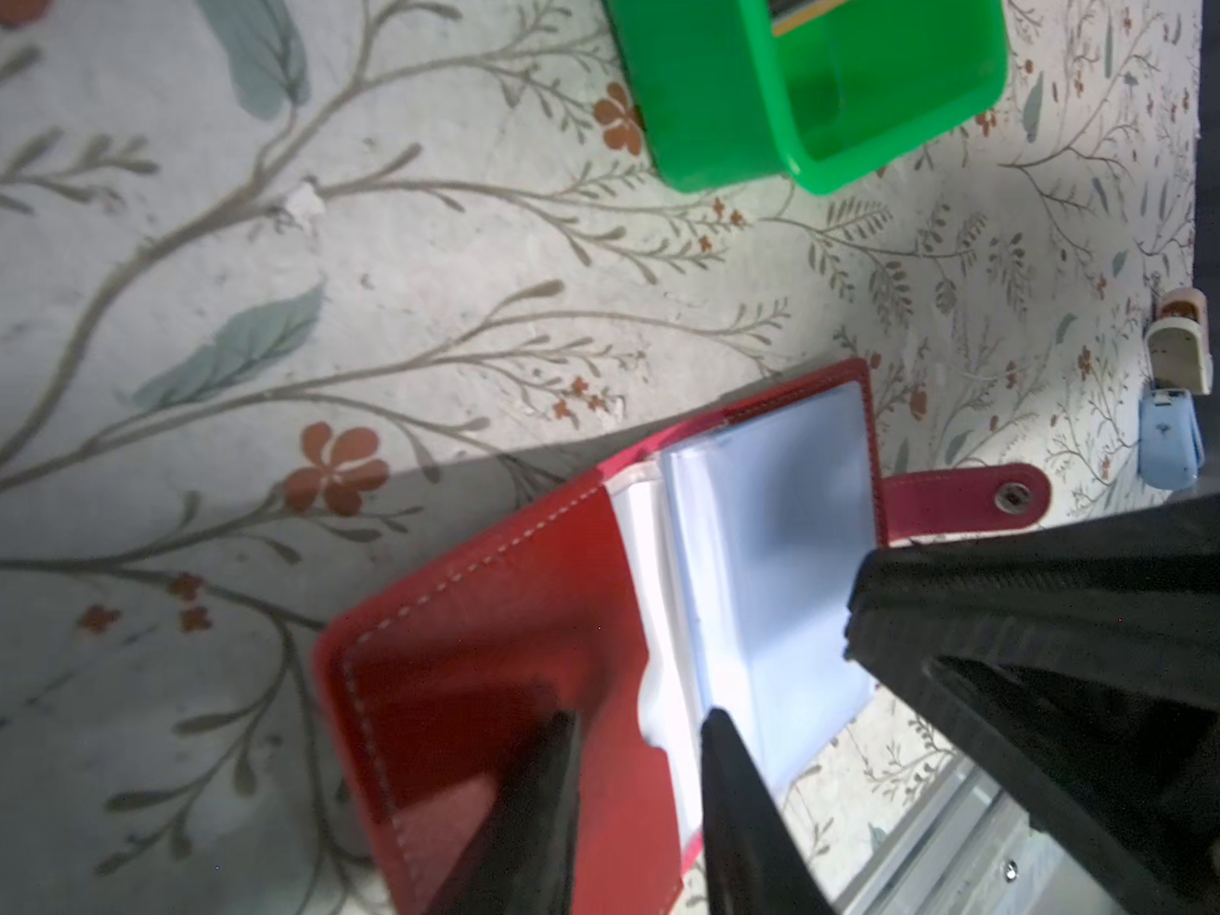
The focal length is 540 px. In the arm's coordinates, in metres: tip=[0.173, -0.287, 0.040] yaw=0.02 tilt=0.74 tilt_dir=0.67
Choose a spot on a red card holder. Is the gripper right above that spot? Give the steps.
Red card holder: at (506, 636)
Where the gripper would land: (580, 702)
Offset right in the image ≈ -0.016 m
Offset up in the image ≈ 0.017 m
Image right, in the arm's axes = (cos(yaw), sin(yaw)) = (cos(0.02), sin(0.02)) = (1.000, 0.020)
Image up, in the arm's axes = (-sin(yaw), cos(yaw)) = (-0.020, 1.000)
Move = offset right * image right + offset up * image up = -0.016 * (1.000, 0.020) + 0.017 * (-0.020, 1.000) = (-0.016, 0.017) m
New position = tip + move = (0.173, -0.287) + (-0.016, 0.017) = (0.157, -0.270) m
Distance to move = sqrt((-0.016)^2 + 0.017^2) = 0.023 m
Lined up (within 0.02 m)? 0.023 >= 0.02, so no
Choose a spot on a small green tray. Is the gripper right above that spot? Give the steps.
Small green tray: at (870, 61)
Where the gripper would land: (580, 702)
Offset right in the image ≈ 0.088 m
Offset up in the image ≈ 0.144 m
Image right, in the arm's axes = (cos(yaw), sin(yaw)) = (cos(0.02), sin(0.02)) = (1.000, 0.020)
Image up, in the arm's axes = (-sin(yaw), cos(yaw)) = (-0.020, 1.000)
Move = offset right * image right + offset up * image up = 0.088 * (1.000, 0.020) + 0.144 * (-0.020, 1.000) = (0.085, 0.146) m
New position = tip + move = (0.173, -0.287) + (0.085, 0.146) = (0.258, -0.141) m
Distance to move = sqrt(0.085^2 + 0.146^2) = 0.169 m
Lined up (within 0.02 m)? 0.169 >= 0.02, so no
